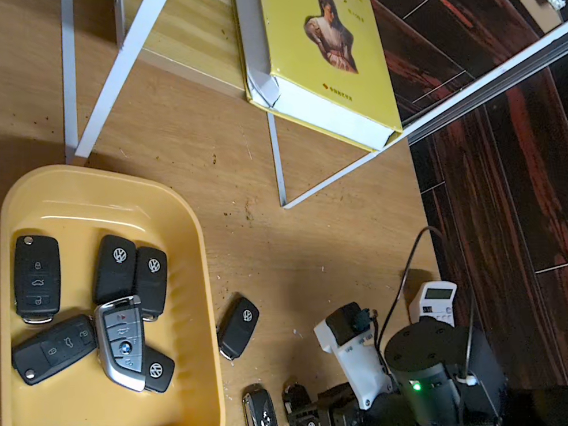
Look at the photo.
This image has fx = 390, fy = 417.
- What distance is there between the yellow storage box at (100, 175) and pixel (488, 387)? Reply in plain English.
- Measured in 3D, the distance from the yellow storage box at (100, 175) to pixel (488, 387) is 33.8 centimeters.
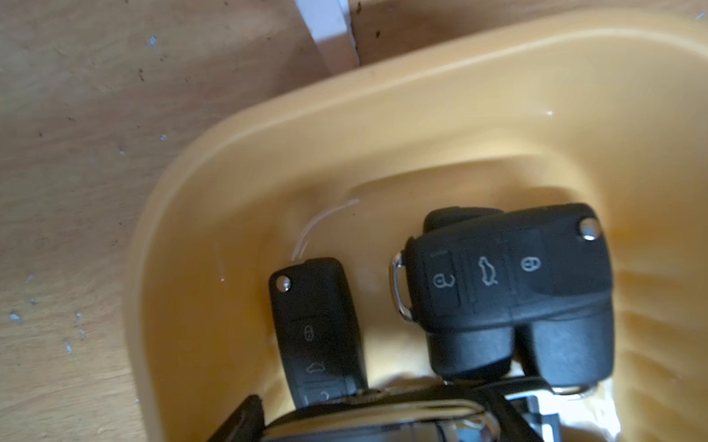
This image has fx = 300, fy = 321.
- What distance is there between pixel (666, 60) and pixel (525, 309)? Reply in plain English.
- Measured in 3D, the distance from pixel (666, 60) to pixel (525, 309) is 7.0 centimeters.
